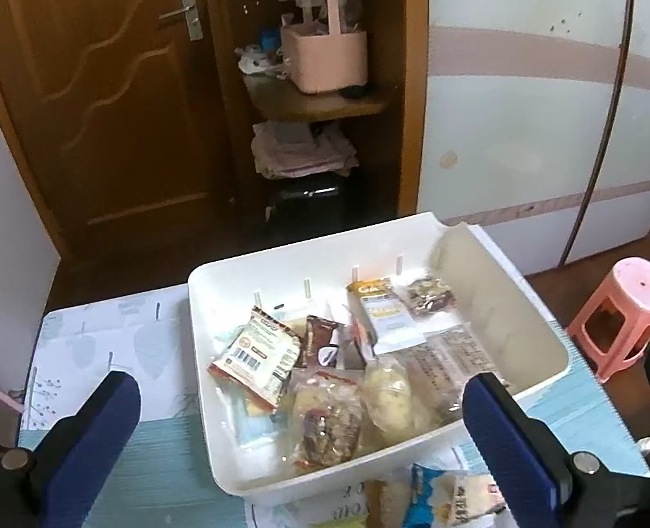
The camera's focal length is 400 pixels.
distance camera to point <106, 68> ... 107.4 centimeters.
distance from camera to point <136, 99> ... 118.3 centimeters.
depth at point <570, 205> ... 120.3 centimeters.
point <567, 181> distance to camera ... 111.8 centimeters.
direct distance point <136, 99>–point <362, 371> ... 128.1 centimeters.
